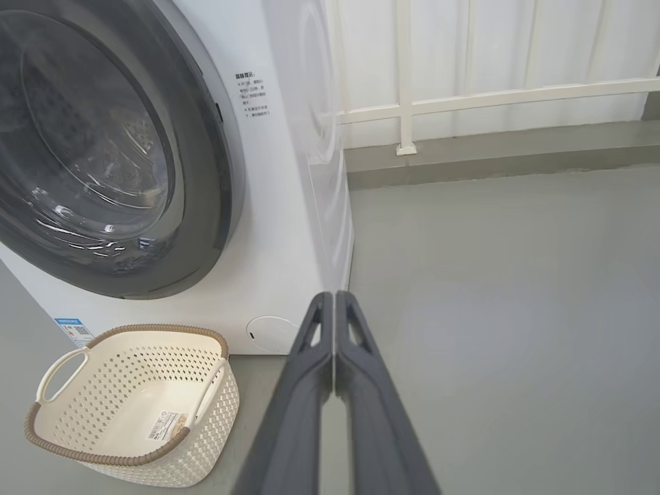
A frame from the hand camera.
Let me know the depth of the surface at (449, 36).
Maybe 103.7 cm.

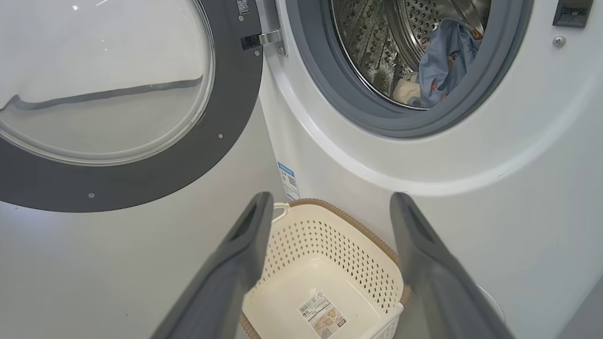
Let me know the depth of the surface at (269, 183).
Maybe 83.8 cm.

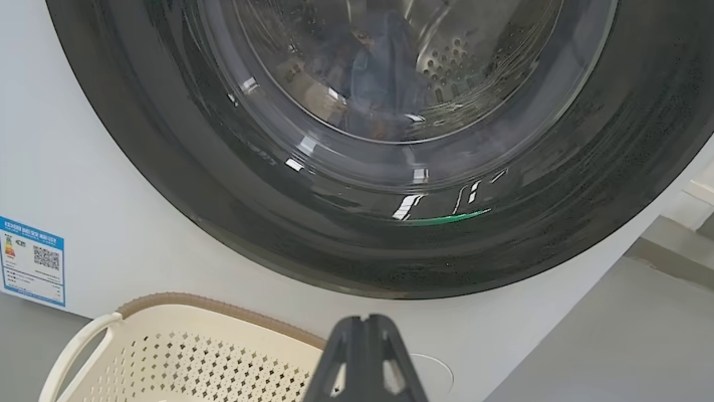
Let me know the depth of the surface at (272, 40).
Maybe 39.8 cm.

